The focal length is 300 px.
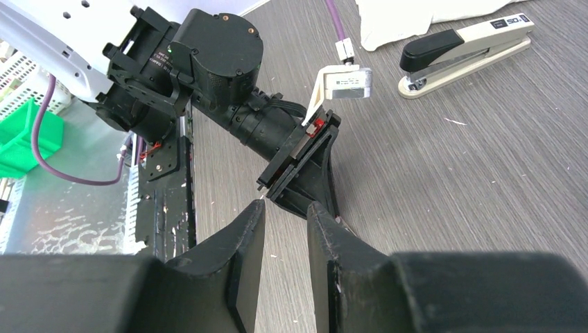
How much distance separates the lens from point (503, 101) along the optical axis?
33.9 centimetres

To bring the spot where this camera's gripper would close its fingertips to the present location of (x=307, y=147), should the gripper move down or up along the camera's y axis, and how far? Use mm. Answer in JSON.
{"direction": "up", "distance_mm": 40}

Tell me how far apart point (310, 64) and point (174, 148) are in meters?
0.273

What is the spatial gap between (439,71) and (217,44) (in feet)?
0.898

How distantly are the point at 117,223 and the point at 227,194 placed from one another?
21.9cm

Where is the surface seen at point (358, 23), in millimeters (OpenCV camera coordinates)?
(110, -239, 486)

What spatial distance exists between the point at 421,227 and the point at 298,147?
15.8cm

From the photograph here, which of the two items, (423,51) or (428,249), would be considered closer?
(428,249)

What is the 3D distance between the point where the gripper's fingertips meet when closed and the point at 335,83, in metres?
0.156

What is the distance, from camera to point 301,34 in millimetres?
532

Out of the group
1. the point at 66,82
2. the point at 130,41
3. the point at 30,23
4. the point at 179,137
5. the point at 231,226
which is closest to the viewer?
the point at 231,226

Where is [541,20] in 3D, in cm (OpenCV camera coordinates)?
(30.7, -18.3, 36.3)

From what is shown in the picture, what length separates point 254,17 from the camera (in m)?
0.615

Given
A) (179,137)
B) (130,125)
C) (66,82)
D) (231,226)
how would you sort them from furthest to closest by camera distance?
1. (179,137)
2. (130,125)
3. (66,82)
4. (231,226)

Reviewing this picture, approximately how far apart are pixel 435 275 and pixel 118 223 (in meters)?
0.575

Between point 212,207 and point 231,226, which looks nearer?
point 231,226

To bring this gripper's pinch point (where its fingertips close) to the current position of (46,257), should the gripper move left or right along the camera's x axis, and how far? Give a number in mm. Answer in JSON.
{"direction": "left", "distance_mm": 25}

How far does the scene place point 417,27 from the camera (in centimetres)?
42.7

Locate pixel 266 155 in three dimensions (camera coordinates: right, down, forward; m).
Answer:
(-0.024, -0.015, 0.310)

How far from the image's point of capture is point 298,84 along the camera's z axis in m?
0.482

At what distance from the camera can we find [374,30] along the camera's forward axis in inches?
17.68

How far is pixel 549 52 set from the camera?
0.343 meters

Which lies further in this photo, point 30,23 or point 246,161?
point 246,161

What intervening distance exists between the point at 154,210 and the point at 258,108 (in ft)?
0.977

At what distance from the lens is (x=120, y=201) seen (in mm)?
531

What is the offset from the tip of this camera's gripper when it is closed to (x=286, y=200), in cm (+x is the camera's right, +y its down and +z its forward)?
(-0.2, 1.4, 17.3)

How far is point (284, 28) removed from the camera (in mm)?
559
